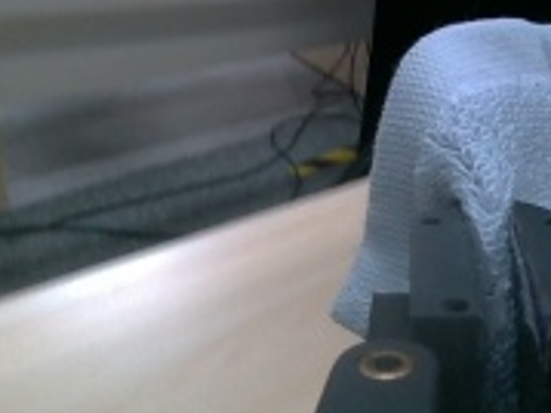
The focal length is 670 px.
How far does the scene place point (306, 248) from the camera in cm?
49.6

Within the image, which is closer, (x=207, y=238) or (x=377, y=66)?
(x=207, y=238)

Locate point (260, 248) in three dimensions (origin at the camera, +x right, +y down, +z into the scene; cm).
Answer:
(-0.9, 3.0, 49.2)

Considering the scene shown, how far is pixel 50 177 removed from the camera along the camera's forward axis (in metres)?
1.719

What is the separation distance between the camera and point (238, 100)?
7.082ft

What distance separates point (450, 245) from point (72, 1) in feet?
4.933

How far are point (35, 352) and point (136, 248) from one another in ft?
3.762

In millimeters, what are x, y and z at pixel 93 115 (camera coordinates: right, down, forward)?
(-481, -248, 1984)

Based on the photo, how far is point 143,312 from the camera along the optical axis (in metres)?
0.432

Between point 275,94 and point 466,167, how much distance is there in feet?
7.039

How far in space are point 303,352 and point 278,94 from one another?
6.164 ft

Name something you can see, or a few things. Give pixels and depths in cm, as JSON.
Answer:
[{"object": "hem", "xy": [500, 309], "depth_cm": 9.5}]

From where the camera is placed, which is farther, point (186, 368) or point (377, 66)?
point (377, 66)

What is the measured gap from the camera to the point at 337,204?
544mm

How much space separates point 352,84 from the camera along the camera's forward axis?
2.300 metres

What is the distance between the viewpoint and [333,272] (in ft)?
1.560

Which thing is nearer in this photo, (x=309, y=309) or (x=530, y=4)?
(x=309, y=309)

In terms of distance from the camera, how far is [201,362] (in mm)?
401
